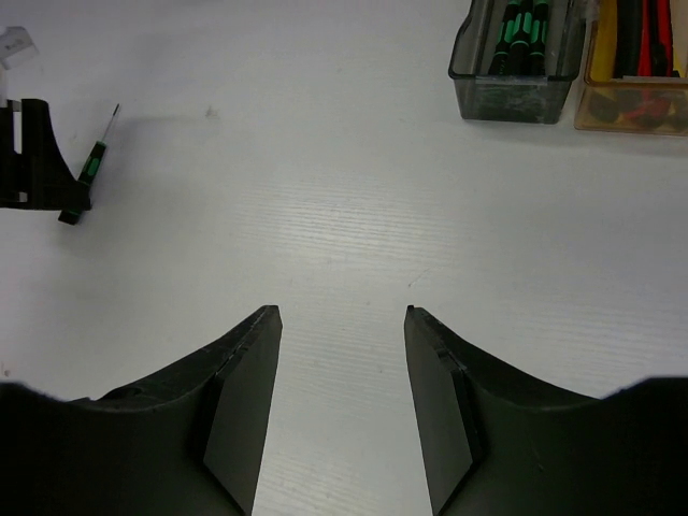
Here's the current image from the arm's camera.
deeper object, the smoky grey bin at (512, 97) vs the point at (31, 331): the point at (31, 331)
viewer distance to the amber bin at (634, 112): 276 millimetres
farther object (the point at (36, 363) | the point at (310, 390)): the point at (36, 363)
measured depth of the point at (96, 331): 420 millimetres
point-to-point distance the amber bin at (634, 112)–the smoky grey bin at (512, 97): 78 millimetres
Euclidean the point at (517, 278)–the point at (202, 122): 336 millimetres
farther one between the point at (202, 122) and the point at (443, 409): the point at (202, 122)
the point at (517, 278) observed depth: 302 millimetres
